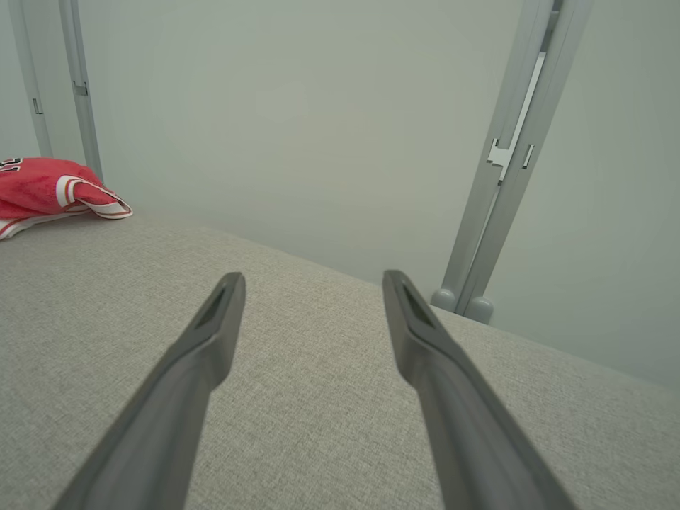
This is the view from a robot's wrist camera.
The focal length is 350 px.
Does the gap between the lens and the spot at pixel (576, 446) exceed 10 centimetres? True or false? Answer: true
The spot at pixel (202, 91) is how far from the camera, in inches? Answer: The camera is 24.7 inches from the spot at pixel (202, 91).
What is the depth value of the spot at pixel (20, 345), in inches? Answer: It's roughly 7.9 inches from the lens.
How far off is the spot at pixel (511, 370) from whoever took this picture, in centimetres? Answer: About 26.6 centimetres.
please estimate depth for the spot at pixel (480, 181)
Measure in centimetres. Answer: It's about 52.1 centimetres away.
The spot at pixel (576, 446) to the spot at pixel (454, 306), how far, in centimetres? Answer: Approximately 40.0 centimetres.
